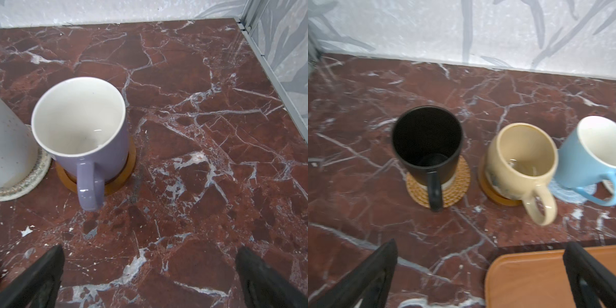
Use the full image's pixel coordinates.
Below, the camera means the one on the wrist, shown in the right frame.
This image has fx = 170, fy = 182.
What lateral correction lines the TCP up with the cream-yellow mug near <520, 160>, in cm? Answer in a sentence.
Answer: To be in line with the cream-yellow mug near <520, 160>, the fingertips should slide 7.5 cm to the right.
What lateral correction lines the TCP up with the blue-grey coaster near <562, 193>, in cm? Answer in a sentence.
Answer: To be in line with the blue-grey coaster near <562, 193>, the fingertips should slide 15.1 cm to the right.
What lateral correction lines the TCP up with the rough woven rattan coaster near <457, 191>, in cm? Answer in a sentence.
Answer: To be in line with the rough woven rattan coaster near <457, 191>, the fingertips should slide 3.5 cm to the left.
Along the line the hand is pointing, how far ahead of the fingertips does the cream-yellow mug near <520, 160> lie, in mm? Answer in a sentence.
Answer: In the pointing direction, the distance still to close between the jaws and the cream-yellow mug near <520, 160> is 211 mm.
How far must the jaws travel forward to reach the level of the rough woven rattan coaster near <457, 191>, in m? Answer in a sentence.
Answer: Only counting the approach direction, the rough woven rattan coaster near <457, 191> is forward of the fingertip plane by 0.171 m.
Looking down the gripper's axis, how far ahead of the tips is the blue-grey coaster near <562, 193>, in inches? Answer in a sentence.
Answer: Along the gripper's pointing direction, the blue-grey coaster near <562, 193> lies ahead of the fingertips by 7.3 in.
